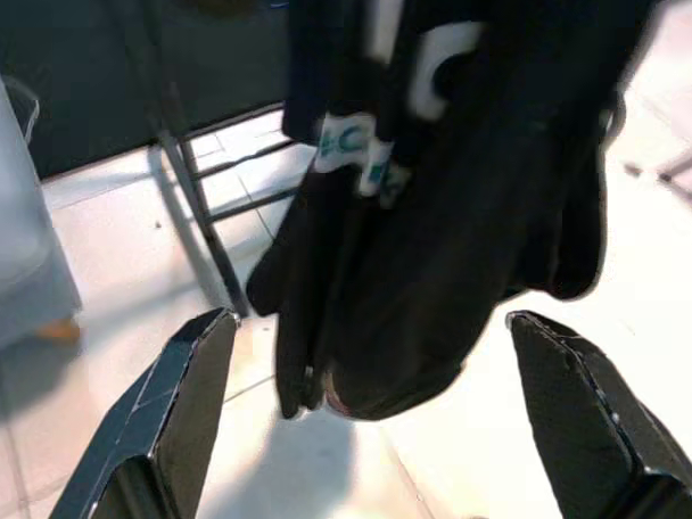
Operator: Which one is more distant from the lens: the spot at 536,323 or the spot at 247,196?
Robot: the spot at 247,196
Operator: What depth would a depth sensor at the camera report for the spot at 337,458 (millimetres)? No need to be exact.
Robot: 758 mm
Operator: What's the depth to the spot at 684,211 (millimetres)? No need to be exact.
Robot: 1123 mm
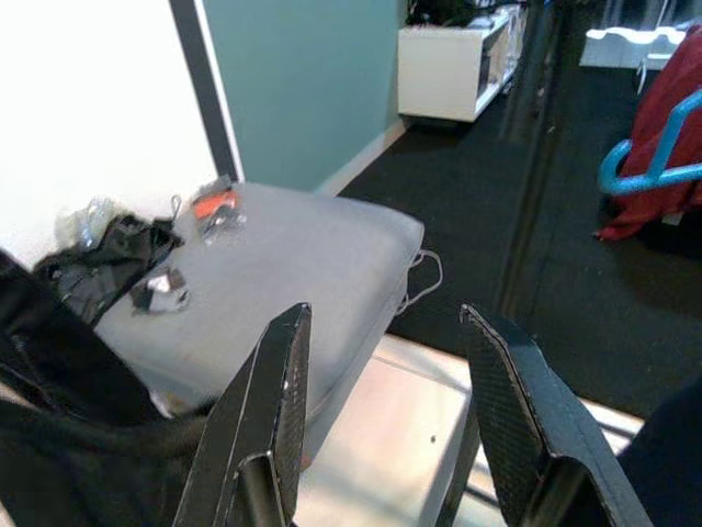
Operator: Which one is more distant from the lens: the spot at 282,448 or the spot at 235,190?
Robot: the spot at 235,190
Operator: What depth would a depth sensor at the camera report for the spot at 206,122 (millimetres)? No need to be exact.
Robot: 1045 mm
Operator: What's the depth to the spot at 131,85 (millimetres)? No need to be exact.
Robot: 861 mm
